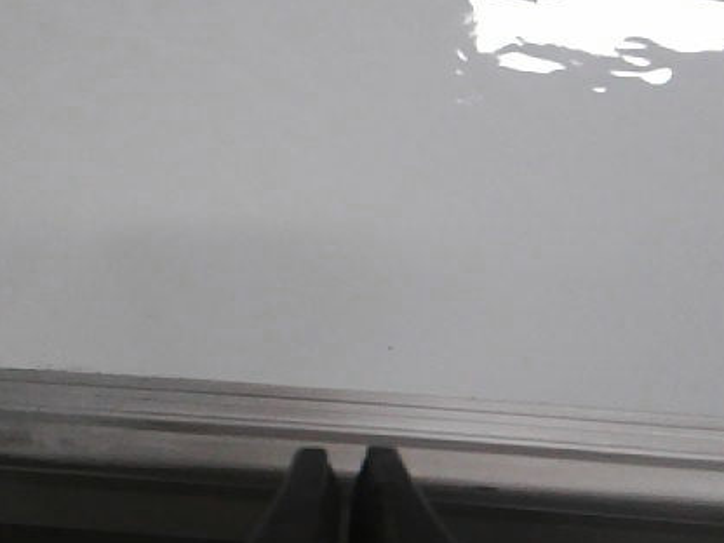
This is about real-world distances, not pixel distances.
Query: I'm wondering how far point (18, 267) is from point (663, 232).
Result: 14.6 centimeters
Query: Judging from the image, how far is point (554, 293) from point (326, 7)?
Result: 8.5 centimeters
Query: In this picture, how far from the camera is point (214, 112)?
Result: 20.1 centimeters
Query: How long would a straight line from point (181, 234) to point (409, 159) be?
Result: 5.5 centimeters
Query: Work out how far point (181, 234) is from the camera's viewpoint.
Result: 19.7 centimeters
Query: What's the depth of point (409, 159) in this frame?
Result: 19.7 centimeters
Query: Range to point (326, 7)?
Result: 20.3 centimeters
